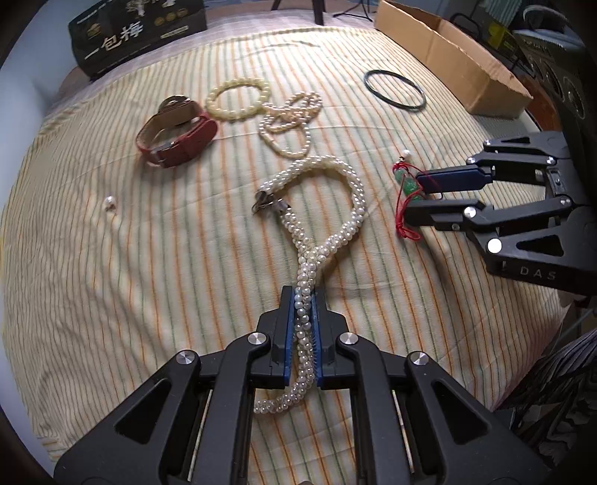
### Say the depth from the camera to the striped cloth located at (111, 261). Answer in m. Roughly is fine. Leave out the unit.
0.10

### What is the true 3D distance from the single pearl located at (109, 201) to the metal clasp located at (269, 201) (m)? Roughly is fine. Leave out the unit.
0.11

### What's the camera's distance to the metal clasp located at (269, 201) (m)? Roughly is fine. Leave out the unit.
0.12

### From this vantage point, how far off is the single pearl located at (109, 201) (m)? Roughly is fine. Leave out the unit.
0.12

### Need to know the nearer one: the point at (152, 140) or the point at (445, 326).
point at (445, 326)

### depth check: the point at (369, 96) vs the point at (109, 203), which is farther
point at (369, 96)

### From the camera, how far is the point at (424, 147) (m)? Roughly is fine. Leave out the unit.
0.15

